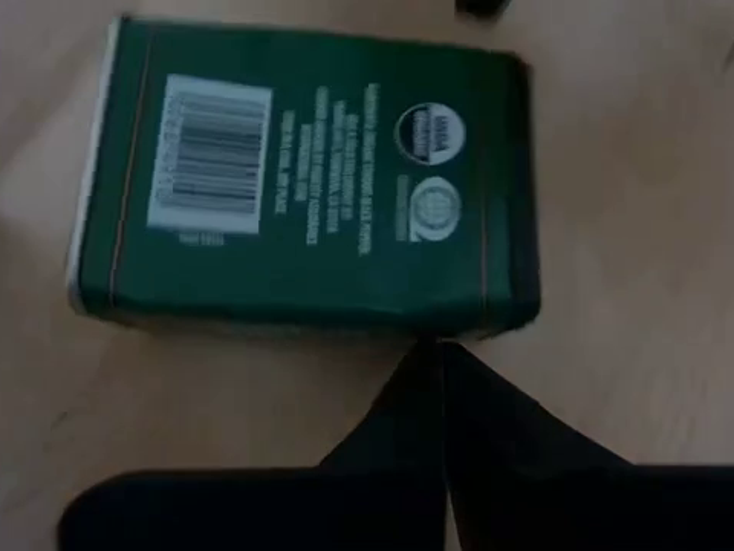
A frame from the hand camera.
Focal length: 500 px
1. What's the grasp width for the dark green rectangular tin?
0.081 m.
